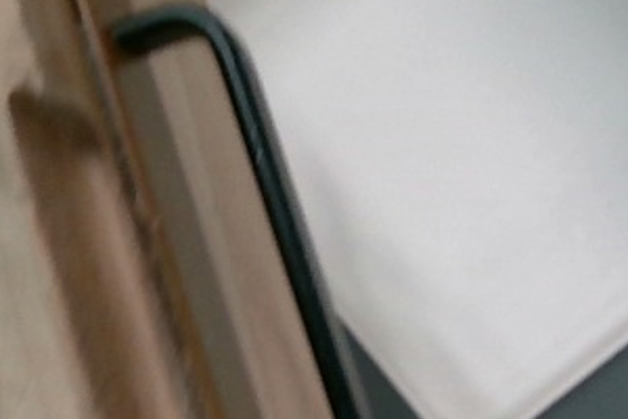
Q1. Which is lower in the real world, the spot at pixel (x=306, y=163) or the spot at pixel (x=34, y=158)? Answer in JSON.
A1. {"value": "spot at pixel (x=306, y=163)"}

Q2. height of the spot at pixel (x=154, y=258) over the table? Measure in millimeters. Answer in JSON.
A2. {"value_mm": 278}

